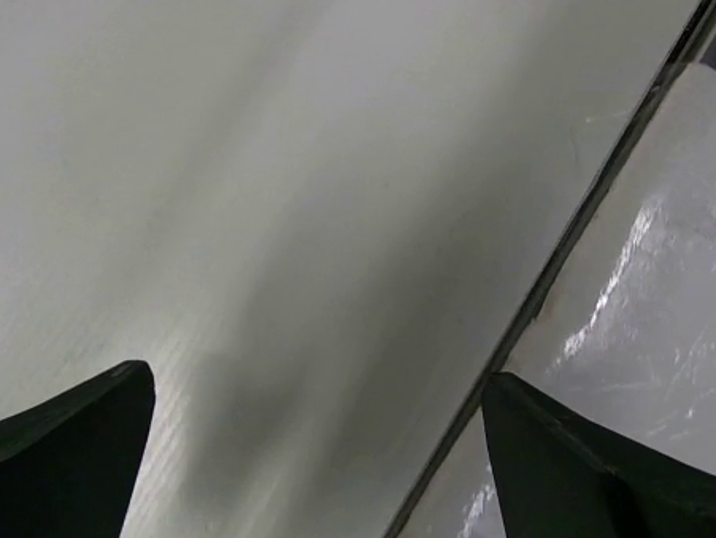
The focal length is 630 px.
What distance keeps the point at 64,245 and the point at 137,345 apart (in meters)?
0.041

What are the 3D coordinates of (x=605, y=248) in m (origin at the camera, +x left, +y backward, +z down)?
(-0.085, -0.216, -0.007)

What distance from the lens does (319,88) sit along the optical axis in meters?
0.219

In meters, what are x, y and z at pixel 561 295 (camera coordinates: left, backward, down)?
(-0.069, -0.213, 0.009)

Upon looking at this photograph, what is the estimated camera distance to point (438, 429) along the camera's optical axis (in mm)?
205

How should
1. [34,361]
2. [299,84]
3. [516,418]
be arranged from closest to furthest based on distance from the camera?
1. [516,418]
2. [34,361]
3. [299,84]

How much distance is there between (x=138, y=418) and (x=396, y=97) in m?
0.138

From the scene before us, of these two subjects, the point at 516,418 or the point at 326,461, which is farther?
the point at 326,461

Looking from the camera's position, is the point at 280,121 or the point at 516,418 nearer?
the point at 516,418

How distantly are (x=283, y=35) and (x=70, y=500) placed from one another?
0.169 metres

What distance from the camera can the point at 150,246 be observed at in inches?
8.09

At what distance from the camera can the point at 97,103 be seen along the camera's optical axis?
0.693ft

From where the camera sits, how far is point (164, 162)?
0.689 ft

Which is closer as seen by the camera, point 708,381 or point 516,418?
point 516,418

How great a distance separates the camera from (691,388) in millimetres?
212

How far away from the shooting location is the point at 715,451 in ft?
0.687

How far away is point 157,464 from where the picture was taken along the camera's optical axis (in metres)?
0.196

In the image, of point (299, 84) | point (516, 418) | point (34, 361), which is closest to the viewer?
point (516, 418)

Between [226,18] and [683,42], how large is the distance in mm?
164

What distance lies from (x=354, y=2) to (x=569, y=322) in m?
0.133

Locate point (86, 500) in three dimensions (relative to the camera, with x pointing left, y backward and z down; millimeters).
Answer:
(50, -111, 43)

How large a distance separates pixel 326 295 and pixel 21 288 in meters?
0.100

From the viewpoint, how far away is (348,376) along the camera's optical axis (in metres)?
0.205
